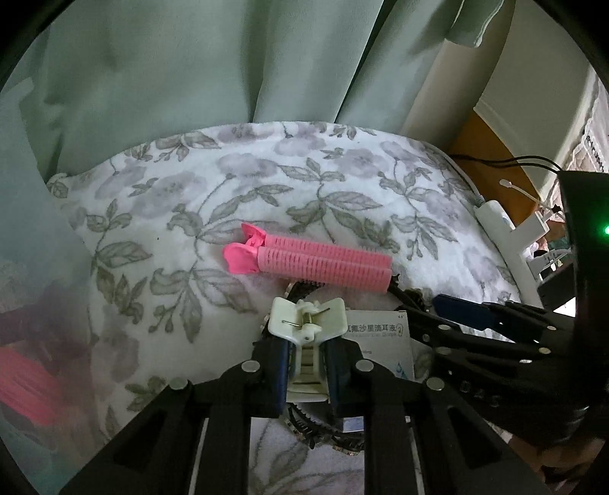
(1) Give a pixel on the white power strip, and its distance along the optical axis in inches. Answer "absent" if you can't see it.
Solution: (495, 219), 8.6 inches
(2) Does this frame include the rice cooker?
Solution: nope
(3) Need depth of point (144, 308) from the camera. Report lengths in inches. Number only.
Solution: 5.3
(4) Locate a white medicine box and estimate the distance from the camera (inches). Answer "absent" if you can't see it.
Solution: (377, 331), 4.8 inches
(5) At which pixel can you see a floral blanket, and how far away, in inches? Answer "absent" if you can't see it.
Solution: (267, 183), 8.3 inches
